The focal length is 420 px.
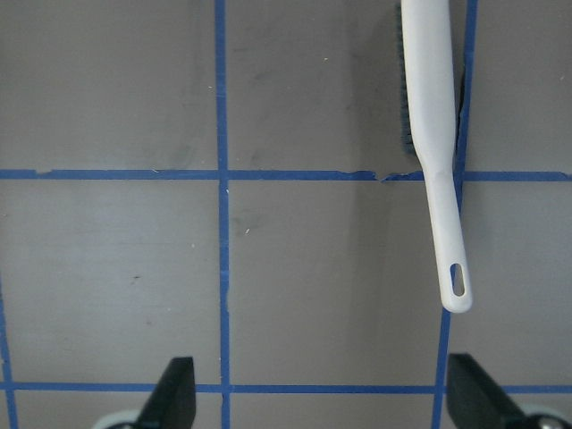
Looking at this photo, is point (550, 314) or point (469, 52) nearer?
point (469, 52)

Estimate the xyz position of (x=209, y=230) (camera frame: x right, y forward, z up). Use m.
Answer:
(-0.080, 0.428, -0.015)

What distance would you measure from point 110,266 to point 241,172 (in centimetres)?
17.2

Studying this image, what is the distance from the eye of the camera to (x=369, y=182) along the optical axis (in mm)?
418

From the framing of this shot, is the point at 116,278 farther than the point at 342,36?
Yes

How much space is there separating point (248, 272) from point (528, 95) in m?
0.329

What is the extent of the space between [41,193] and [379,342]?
1.269ft

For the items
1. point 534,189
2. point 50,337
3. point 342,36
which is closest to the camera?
point 342,36

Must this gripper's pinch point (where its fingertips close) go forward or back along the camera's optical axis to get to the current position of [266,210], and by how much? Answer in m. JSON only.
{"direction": "forward", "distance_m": 0.263}

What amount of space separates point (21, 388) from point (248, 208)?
0.331 m

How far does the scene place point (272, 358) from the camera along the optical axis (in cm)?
45.5

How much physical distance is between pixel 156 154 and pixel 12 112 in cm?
14.6

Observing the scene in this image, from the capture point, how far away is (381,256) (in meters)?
0.432

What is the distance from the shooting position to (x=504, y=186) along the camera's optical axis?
0.417 m

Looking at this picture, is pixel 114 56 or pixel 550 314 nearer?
pixel 114 56

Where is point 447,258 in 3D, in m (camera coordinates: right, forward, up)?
(0.137, 0.356, -0.037)

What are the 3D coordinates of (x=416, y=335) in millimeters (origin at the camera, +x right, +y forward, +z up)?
(139, 449, -130)

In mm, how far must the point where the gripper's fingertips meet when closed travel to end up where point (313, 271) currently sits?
276

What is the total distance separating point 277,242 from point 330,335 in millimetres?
118

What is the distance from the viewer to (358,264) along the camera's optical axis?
1.424 feet

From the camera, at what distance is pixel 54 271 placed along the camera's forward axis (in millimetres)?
437

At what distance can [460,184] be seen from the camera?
16.42 inches

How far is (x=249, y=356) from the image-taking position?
0.454 m

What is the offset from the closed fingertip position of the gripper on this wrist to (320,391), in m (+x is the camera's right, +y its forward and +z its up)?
(0.025, 0.301, -0.137)

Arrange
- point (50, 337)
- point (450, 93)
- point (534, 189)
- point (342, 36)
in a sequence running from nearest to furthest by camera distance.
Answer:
point (450, 93), point (342, 36), point (534, 189), point (50, 337)

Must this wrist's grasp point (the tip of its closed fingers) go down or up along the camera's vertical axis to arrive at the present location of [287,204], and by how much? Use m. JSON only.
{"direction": "up", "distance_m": 0.070}

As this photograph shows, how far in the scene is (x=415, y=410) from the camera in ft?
1.528
